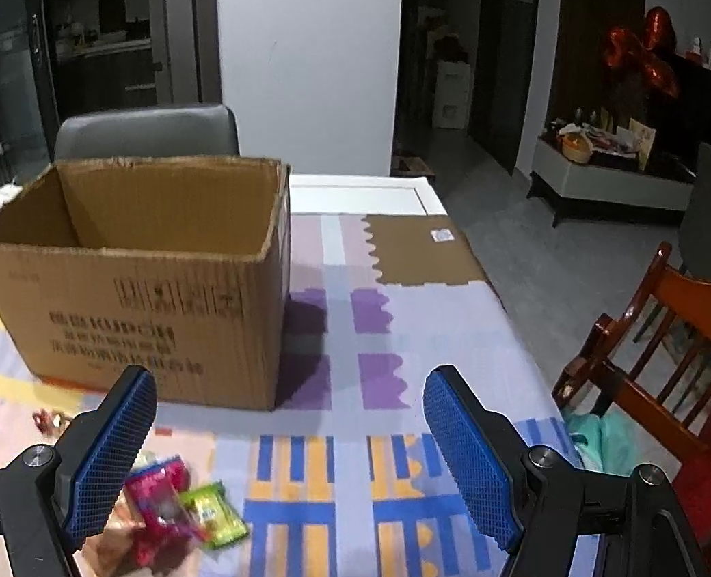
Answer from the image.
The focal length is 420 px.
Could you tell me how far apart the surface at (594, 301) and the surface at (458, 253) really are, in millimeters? Approx. 1473 millimetres.
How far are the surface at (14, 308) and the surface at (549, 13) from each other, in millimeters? Approx. 2653 millimetres.
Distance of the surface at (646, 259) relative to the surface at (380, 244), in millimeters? Approx. 2195 millimetres.
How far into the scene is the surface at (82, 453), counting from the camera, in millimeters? Approx. 71 millimetres.
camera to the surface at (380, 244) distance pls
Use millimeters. Approx. 520 millimetres.
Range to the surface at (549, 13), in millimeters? Approx. 1855 millimetres.
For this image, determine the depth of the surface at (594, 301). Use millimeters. Approx. 1650 millimetres.
